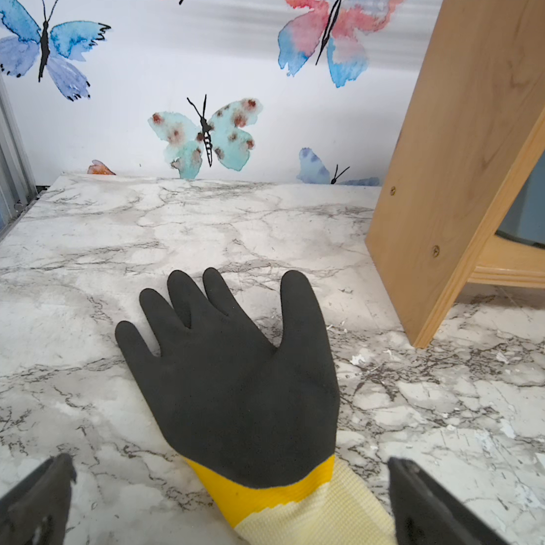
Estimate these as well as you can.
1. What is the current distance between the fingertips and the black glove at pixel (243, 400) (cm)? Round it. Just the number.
11
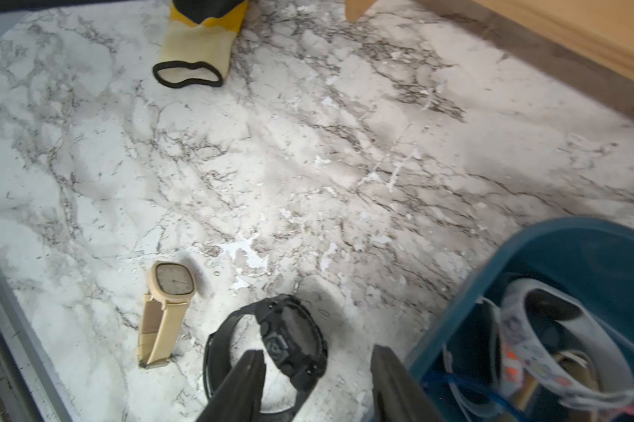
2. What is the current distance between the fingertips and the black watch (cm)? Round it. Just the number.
5
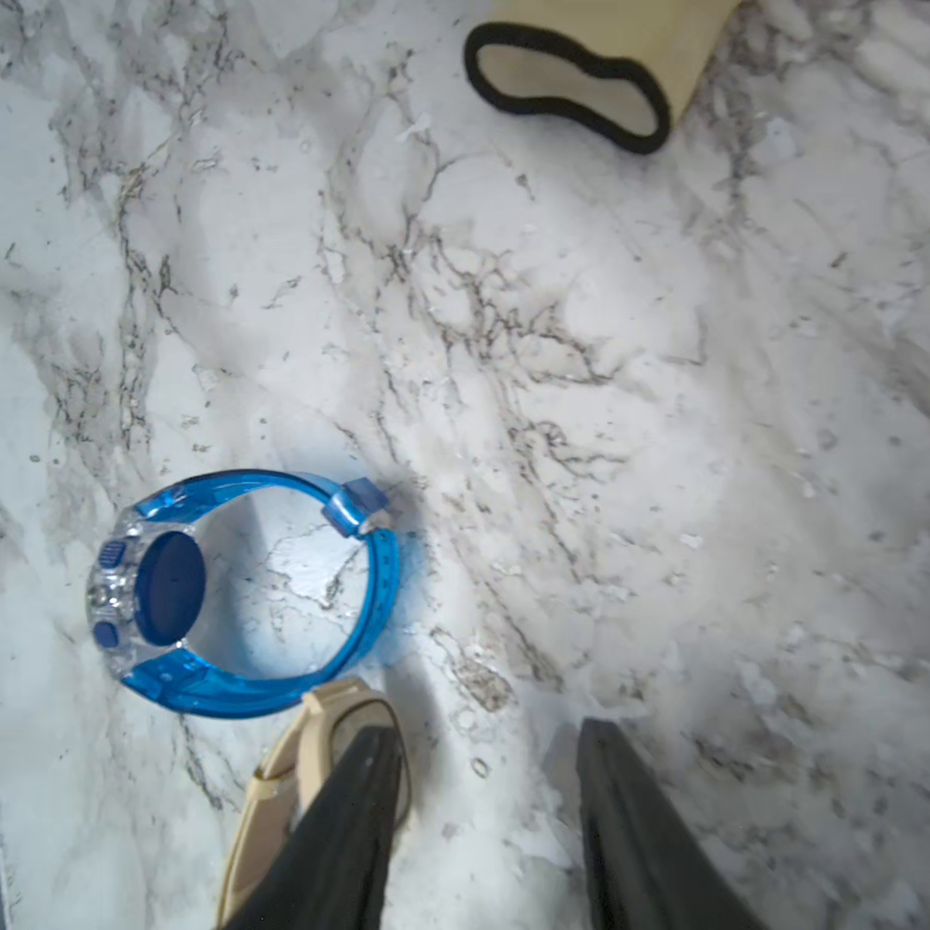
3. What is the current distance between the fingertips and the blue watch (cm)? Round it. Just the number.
10
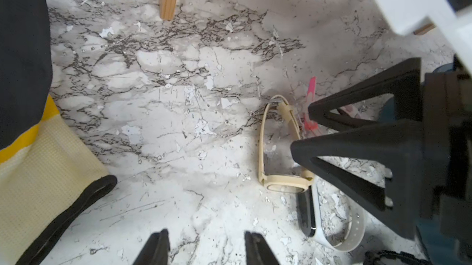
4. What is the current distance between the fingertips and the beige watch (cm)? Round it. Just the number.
11
